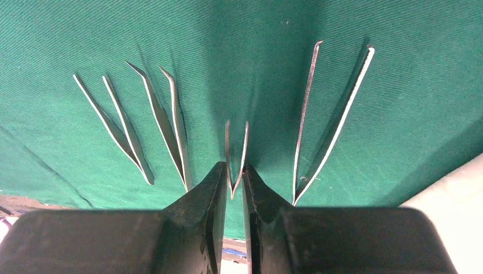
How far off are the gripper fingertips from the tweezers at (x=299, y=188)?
around 4.4 cm
